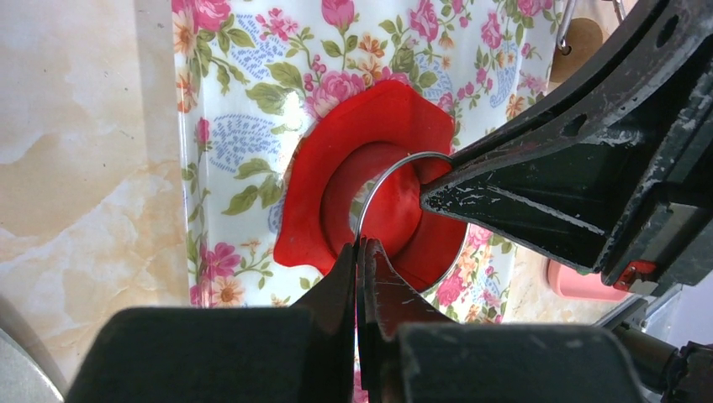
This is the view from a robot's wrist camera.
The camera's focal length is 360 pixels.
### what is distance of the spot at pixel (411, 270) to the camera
184mm

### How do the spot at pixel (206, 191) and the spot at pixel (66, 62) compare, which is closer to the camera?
the spot at pixel (66, 62)

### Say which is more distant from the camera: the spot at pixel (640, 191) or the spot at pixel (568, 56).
the spot at pixel (568, 56)

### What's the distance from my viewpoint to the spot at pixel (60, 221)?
118mm

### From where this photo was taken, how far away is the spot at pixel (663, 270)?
127mm

